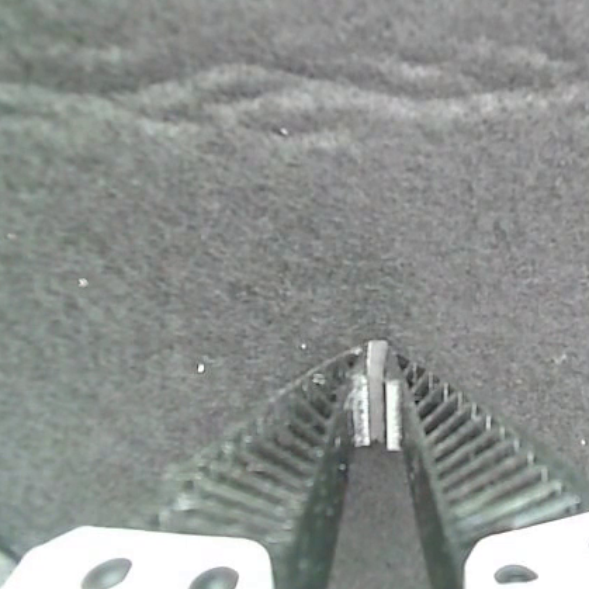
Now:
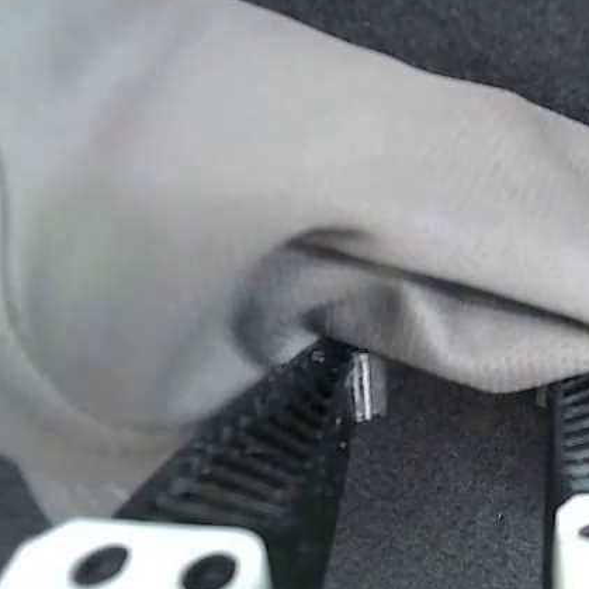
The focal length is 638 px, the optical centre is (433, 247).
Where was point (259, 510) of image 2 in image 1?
on the gripper
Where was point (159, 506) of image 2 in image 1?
on the gripper
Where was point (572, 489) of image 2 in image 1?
on the gripper
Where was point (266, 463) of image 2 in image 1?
on the gripper
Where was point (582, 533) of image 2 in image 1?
on the gripper
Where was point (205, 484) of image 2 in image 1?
on the gripper
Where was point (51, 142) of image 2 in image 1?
out of view
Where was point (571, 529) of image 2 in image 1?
on the gripper
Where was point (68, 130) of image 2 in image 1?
out of view
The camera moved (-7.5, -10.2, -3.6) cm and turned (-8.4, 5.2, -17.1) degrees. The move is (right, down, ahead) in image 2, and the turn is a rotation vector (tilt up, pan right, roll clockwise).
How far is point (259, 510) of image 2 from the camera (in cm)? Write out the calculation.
Match in image 1: it moves with the camera, so can't triangulate
Estimated depth ~ 9.7 cm
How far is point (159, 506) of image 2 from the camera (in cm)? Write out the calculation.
Match in image 1: it moves with the camera, so can't triangulate
Estimated depth ~ 9.4 cm
